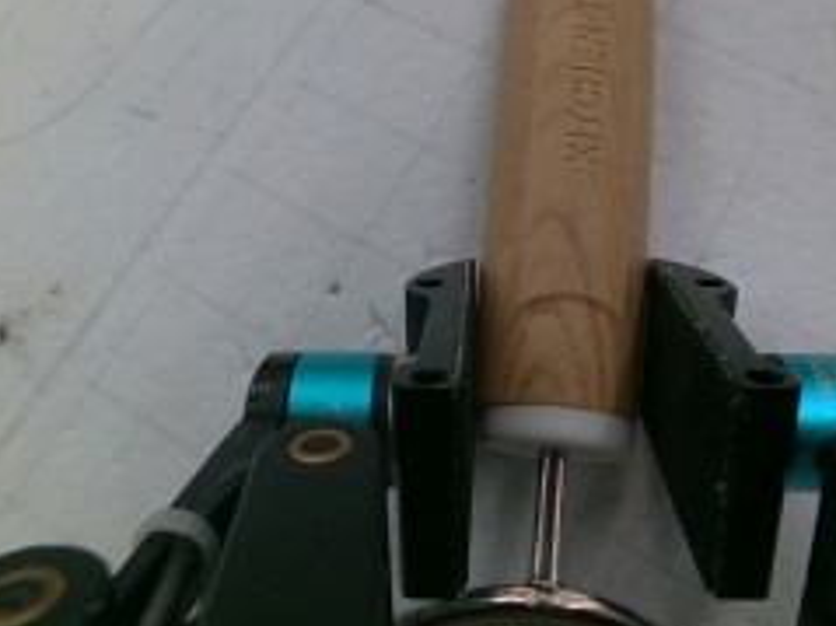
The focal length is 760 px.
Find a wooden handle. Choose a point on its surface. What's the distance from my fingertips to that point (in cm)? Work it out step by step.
Where the fingertips would meet: at (554, 340), depth ≈ 11.4 cm
Wooden handle: at (568, 169), depth ≈ 9.0 cm
Forward = object depth − fingertip depth = 9.0 − 11.4 = -2.4 cm
Right of the fingertips ≈ 0.0 cm
Down from the fingertips ≈ -2.2 cm
Total distance = √(forward² + right² + down²) = √((-2.4)² + 0.0² + (-2.2)²) = 3.3 cm
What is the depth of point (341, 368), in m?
0.077
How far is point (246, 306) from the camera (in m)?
0.118
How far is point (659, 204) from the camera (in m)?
0.120
